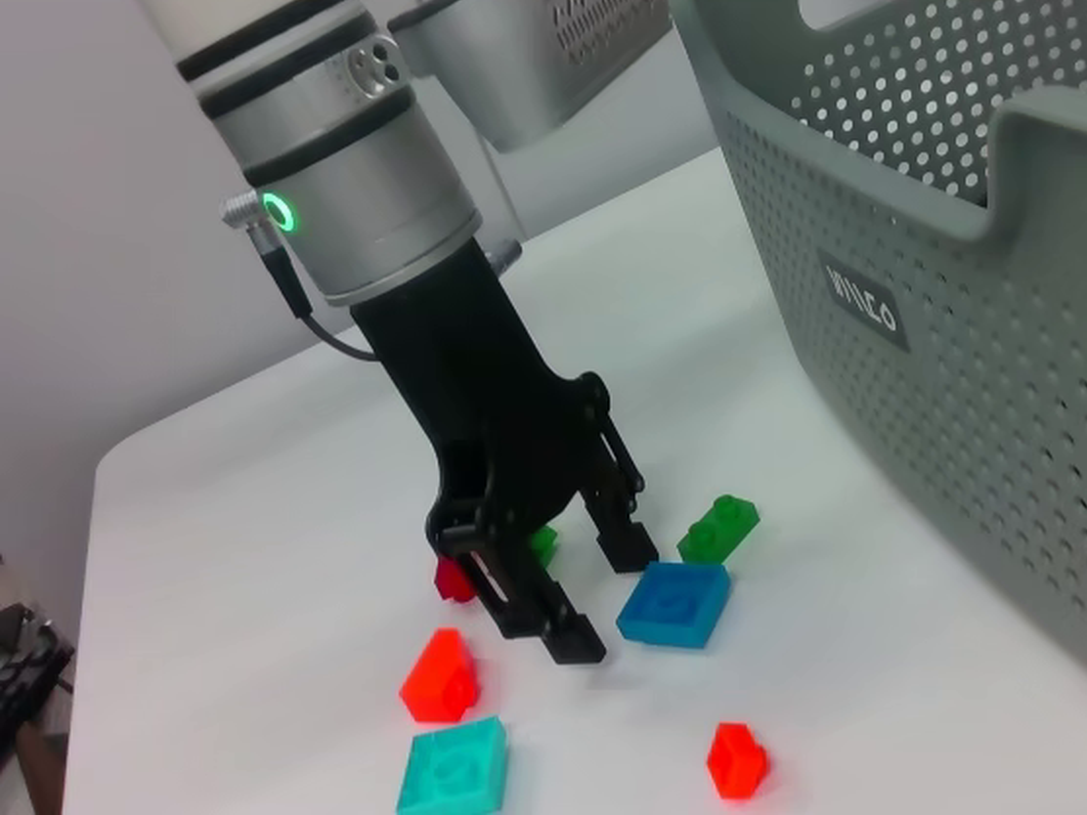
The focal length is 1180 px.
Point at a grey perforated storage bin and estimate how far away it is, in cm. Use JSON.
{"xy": [1027, 337], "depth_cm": 27.5}
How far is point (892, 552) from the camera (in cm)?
42.2
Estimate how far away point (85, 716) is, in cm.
51.6
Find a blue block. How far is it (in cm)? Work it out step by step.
Position in the image: (675, 604)
Edges: (630, 598), (721, 608)
Apparent size = sqrt((721 - 630)^2 + (608 - 598)^2) = 92 px
Real size ≈ 3.4 cm
Distance = focal length * real size / apparent size = 1180 * 3.4 / 92 = 43.6 cm
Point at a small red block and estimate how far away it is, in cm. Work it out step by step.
Position in the image: (440, 688)
Edges: (417, 664), (476, 699)
Apparent size = sqrt((476 - 417)^2 + (699 - 664)^2) = 69 px
Real size ≈ 2.5 cm
Distance = focal length * real size / apparent size = 1180 * 2.5 / 69 = 42.8 cm
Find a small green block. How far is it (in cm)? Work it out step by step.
Position in the image: (714, 536)
Edges: (688, 562), (748, 503)
Apparent size = sqrt((748 - 688)^2 + (562 - 503)^2) = 84 px
Real size ≈ 3.3 cm
Distance = focal length * real size / apparent size = 1180 * 3.3 / 84 = 46.4 cm
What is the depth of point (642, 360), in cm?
60.3
